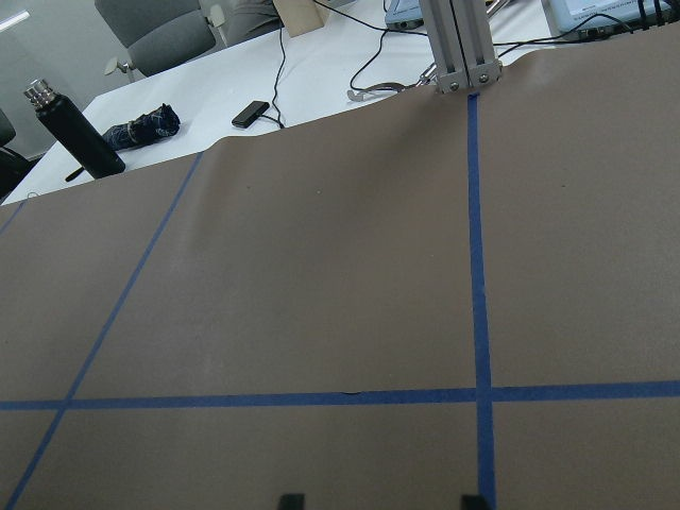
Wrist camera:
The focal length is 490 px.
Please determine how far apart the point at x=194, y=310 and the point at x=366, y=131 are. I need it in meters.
approx 0.289 m
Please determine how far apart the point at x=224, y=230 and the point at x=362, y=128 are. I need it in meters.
approx 0.208 m
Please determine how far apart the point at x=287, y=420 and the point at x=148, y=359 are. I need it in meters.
approx 0.184 m
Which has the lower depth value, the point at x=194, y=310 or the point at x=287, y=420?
The point at x=287, y=420 is closer to the camera.
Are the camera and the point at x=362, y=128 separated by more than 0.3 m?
Yes
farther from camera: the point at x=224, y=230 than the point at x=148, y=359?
Yes
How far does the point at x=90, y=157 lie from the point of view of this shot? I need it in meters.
Roughly 0.996 m from the viewpoint.
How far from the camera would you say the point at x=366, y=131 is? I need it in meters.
That's 0.593 m.
